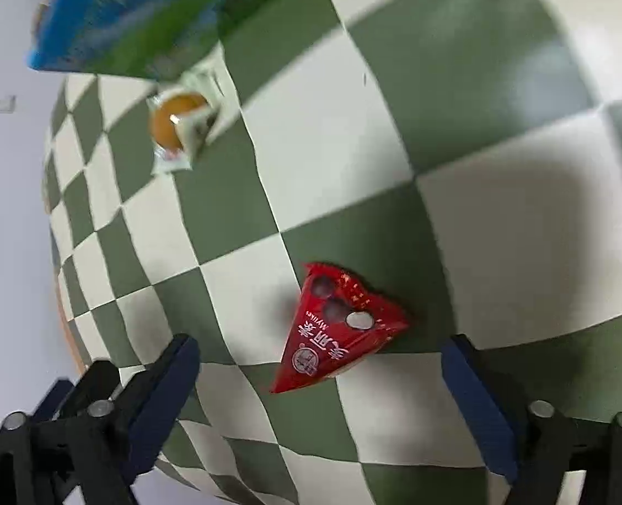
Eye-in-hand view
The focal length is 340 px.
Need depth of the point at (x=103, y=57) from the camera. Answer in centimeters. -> 15.2 centimeters
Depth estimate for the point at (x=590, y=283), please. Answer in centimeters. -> 9.3 centimeters
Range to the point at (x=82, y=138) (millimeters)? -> 302 millimeters
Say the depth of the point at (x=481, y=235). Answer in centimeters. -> 11.6 centimeters
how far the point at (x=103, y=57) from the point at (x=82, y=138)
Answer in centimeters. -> 19.9 centimeters
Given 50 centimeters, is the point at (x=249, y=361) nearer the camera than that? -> yes
